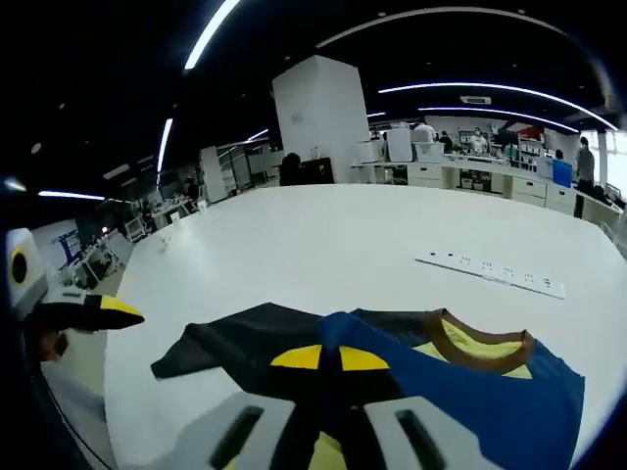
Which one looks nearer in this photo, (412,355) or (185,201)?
(412,355)

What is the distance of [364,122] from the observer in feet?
9.186

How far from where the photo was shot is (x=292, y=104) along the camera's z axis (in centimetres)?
248.9

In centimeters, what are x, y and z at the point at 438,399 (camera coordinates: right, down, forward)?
(9.6, 12.6, 12.0)

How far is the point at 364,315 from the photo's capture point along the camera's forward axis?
238 mm

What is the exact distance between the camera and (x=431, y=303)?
0.778 feet

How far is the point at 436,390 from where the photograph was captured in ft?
0.415

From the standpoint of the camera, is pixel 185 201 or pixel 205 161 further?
pixel 205 161

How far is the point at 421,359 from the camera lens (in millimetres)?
156

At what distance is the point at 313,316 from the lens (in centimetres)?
25.4

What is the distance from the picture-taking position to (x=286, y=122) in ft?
8.899

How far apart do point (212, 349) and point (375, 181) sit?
9.387 feet

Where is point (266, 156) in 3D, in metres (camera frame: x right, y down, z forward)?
(-1.752, -2.846, 5.666)

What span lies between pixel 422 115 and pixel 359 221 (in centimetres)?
659.0

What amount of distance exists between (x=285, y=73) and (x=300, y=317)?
3.494 m

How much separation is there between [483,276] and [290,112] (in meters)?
3.230

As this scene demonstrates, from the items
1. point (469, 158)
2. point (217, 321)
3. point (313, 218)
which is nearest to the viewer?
point (217, 321)

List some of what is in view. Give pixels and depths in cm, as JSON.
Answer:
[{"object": "white power strip", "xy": [490, 272], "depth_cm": 25.6}, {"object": "brown collar", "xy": [479, 347], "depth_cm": 15.2}]
